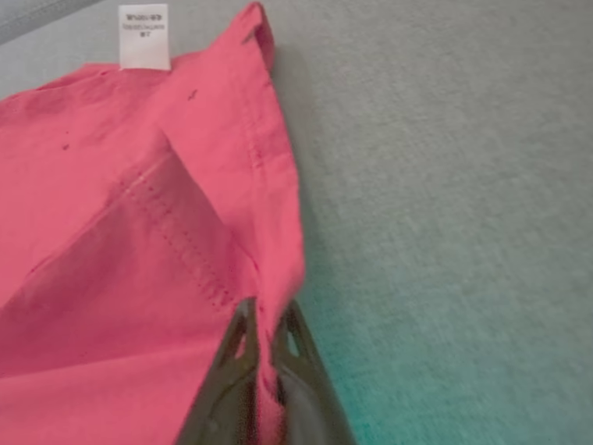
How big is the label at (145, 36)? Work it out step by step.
Physical size ~ 2.6 cm
Opposite edges: (120, 37), (168, 36)
Size in the image = sqrt((168 - 120)**2 + (37 - 36)**2) = 48 px
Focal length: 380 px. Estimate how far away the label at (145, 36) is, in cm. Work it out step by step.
Distance = focal length * physical size / size in the image = 380 * 2.6 / 48 = 20.6 cm
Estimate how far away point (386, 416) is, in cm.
12.2
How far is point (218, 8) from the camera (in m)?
0.24
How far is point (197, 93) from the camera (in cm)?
18.6
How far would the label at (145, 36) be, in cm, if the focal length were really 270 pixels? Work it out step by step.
Distance = focal length * physical size / size in the image = 270 * 2.6 / 48 = 14.6 cm
